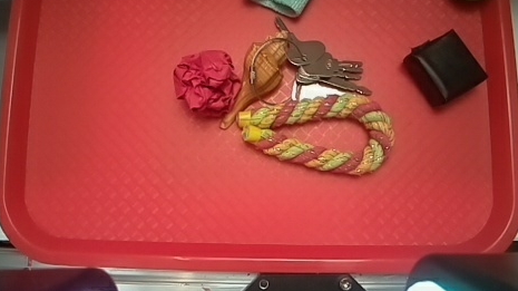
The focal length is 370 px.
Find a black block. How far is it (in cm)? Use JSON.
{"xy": [447, 66], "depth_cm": 26.9}
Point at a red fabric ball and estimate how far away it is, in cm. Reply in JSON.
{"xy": [206, 80], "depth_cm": 26.5}
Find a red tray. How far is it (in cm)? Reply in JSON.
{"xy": [58, 209], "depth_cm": 29.1}
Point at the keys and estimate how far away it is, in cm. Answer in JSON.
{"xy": [319, 66], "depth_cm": 29.1}
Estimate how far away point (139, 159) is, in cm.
29.3
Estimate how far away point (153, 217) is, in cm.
28.8
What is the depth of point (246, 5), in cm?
30.5
